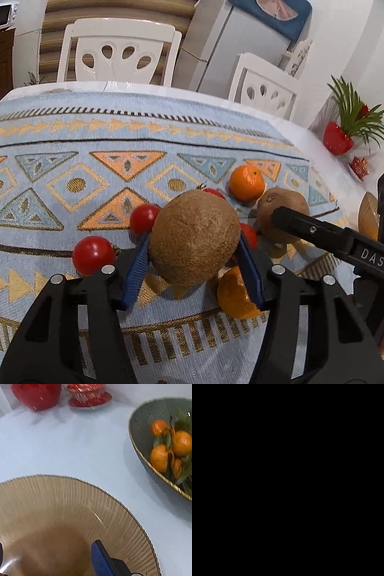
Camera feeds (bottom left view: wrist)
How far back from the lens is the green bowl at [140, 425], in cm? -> It's about 27.7 cm away.
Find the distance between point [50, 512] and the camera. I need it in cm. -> 20.9 cm from the camera.
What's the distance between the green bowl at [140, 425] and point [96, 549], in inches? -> About 9.0 in.
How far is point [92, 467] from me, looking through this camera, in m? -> It's 0.307 m away.
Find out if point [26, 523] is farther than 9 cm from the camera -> yes
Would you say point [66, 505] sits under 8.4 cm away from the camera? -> no
